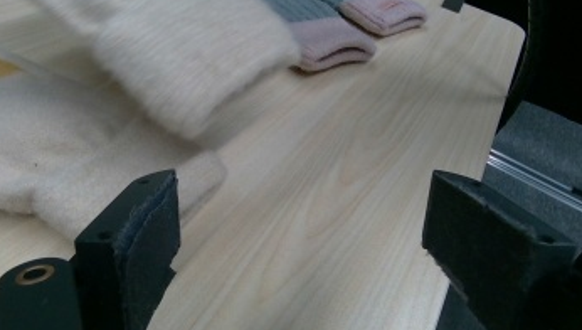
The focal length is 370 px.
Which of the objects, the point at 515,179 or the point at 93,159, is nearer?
the point at 93,159

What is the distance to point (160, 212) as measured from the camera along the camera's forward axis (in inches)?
3.26

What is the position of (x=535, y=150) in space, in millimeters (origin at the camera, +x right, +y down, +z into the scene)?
(899, -52, 1388)

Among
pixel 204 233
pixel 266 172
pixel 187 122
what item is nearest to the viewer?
pixel 187 122

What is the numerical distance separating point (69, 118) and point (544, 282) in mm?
222

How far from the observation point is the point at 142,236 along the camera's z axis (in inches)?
2.85

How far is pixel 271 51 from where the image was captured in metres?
0.164

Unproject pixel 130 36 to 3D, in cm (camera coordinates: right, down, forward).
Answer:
(-6.5, -5.2, 14.4)

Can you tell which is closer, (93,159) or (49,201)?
(49,201)

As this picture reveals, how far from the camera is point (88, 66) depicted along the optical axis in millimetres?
234

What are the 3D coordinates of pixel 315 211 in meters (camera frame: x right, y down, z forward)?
(0.012, 0.024, 0.192)

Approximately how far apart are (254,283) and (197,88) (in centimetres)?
8.7

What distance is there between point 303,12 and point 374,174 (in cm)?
17.4

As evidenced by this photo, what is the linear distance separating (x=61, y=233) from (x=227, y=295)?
0.078m

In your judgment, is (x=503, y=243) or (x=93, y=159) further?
(x=93, y=159)

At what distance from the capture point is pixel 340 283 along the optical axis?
0.548ft

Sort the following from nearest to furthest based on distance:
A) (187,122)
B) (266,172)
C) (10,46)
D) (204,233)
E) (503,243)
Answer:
(503,243)
(187,122)
(204,233)
(266,172)
(10,46)

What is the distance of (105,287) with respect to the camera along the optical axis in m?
0.064

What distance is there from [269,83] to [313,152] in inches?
2.72

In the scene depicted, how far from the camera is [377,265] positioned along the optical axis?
17.7cm

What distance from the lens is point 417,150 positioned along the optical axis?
0.240m

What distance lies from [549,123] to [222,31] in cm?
173.6

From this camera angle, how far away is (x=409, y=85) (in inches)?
11.49
